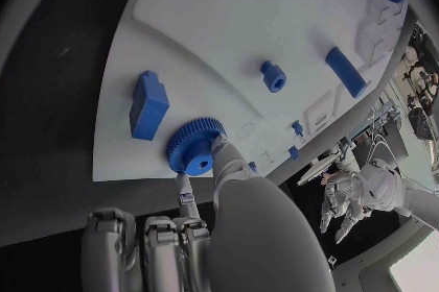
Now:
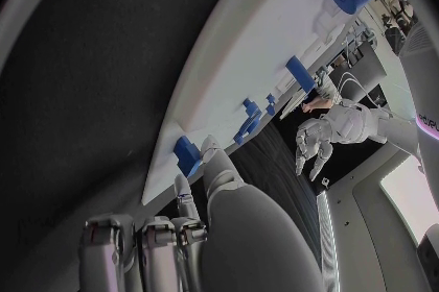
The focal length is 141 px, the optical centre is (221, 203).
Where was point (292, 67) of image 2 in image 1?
[334, 61]
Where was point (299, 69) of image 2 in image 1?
[344, 64]
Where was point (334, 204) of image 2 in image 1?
[338, 286]
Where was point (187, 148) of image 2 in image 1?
[151, 86]
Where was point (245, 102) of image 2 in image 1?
[265, 69]
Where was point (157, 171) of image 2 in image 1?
[112, 128]
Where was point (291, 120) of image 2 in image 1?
[307, 191]
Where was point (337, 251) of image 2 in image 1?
out of view
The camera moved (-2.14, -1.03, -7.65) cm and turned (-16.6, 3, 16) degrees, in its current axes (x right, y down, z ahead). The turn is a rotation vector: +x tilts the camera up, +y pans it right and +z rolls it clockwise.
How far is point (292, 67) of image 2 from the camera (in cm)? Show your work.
In image 1: (334, 61)
Lens distortion: too large to triangulate
Estimated depth ≈ 11.7 cm
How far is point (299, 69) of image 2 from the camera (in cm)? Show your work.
In image 1: (344, 64)
Lens distortion: too large to triangulate
Estimated depth ≈ 11.4 cm
